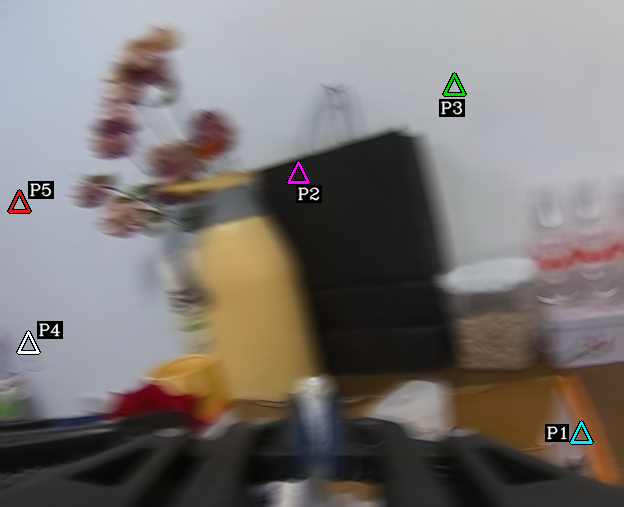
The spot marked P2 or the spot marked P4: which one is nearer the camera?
The spot marked P2.
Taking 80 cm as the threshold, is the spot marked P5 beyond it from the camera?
Yes.
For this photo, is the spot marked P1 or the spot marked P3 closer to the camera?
The spot marked P1.
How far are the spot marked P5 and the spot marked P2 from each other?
119.9 cm.
